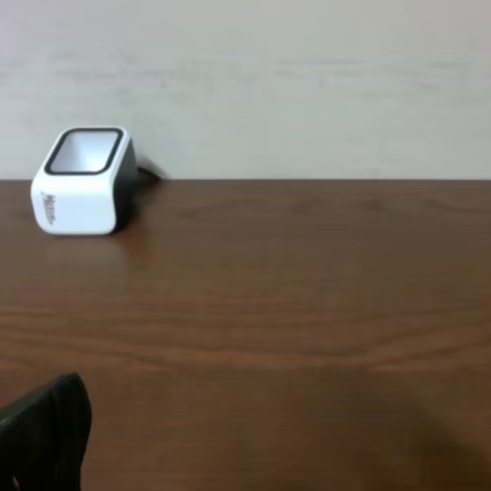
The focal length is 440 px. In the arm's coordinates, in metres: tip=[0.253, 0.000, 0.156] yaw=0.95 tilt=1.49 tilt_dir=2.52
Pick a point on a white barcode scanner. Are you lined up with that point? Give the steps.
White barcode scanner: at (83, 183)
Spot straight below the gripper: below the image
Offset right in the image ≈ -0.226 m
Offset up in the image ≈ 0.362 m
Image right, in the arm's axes = (cos(yaw), sin(yaw)) = (cos(0.95), sin(0.95)) = (0.582, 0.813)
Image up, in the arm's axes = (-sin(yaw), cos(yaw)) = (-0.813, 0.582)
Move = offset right * image right + offset up * image up = -0.226 * (0.582, 0.813) + 0.362 * (-0.813, 0.582) = (-0.426, 0.027) m
New position = tip + move = (0.253, 0.000) + (-0.426, 0.027) = (-0.173, 0.027) m
Length of the move = sqrt((-0.426)^2 + 0.027^2) = 0.427 m
Lined up (within 0.02 m)? 0.427 >= 0.02, so no
